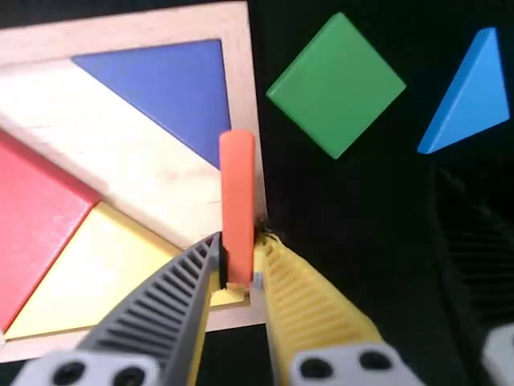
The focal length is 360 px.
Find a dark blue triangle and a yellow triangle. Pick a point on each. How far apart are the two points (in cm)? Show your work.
Dark blue triangle: at (173, 84), depth ≈ 12.2 cm
Yellow triangle: at (109, 256), depth ≈ 14.2 cm
Offset in the image plane ≈ 6.8 cm
Depth offset = 14.2 - 12.2 = 2.0 cm
Straight-line distance = sqrt(offset in the image plane^2 + depth offset^2) = sqrt(6.8^2 + 2.0^2) = 7.1 cm
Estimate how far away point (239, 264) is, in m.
0.116
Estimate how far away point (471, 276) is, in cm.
8.4
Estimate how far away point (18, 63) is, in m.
0.121
